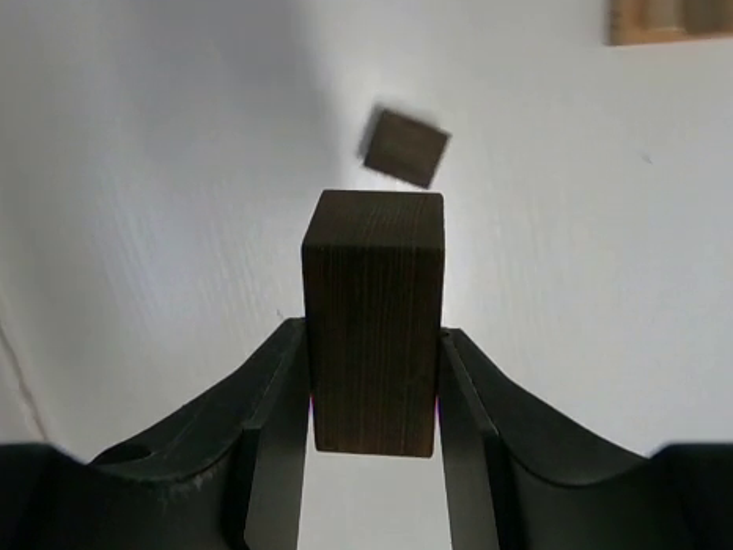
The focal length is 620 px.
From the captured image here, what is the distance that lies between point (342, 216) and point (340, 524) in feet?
0.961

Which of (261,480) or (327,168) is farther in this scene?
(327,168)

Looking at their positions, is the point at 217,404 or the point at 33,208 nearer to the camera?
the point at 217,404

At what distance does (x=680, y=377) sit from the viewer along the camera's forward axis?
0.371 meters

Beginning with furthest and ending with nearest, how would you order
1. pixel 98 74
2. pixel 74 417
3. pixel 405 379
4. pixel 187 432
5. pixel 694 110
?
pixel 74 417 → pixel 694 110 → pixel 98 74 → pixel 405 379 → pixel 187 432

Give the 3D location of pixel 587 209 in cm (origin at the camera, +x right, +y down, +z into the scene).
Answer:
(12.0, -3.5, 33.1)

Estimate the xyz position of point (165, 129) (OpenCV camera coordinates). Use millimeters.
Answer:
(-97, -71, 299)

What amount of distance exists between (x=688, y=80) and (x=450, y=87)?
0.127 m

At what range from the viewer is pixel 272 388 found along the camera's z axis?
0.330 feet

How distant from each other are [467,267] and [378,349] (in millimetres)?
207

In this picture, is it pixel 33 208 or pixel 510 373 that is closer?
pixel 33 208

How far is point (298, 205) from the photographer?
1.037ft

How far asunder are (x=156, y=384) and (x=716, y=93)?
338mm

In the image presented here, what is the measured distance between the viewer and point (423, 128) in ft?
0.970

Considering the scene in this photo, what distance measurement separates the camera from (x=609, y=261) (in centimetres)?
34.2

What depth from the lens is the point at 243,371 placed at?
0.358 ft

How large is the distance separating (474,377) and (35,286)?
0.282 m

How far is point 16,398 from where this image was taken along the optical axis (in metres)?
0.332

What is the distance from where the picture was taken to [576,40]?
302mm

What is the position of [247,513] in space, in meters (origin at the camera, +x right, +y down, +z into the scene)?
(-0.015, 0.029, 0.078)

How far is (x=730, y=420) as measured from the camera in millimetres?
385

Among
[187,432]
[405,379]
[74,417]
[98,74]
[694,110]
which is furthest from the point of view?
[74,417]
